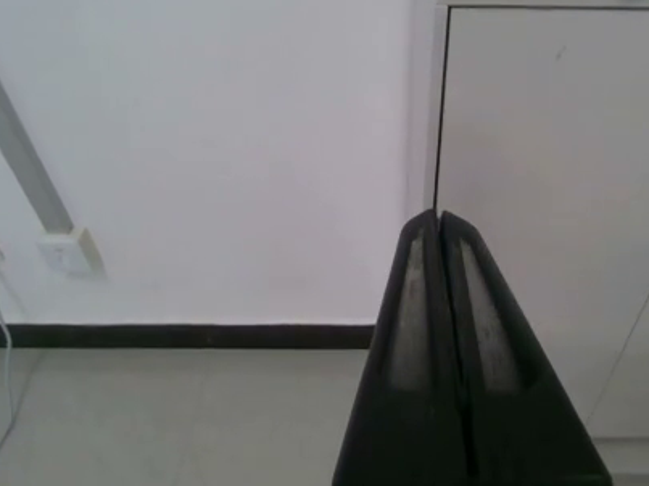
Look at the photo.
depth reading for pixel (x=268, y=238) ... 72.8 cm
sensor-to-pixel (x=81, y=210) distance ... 72.1 cm
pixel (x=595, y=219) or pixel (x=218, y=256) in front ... pixel (x=595, y=219)
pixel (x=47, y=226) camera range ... 72.3 cm
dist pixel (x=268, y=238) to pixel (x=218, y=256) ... 8.1 cm
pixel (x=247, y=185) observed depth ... 67.6 cm
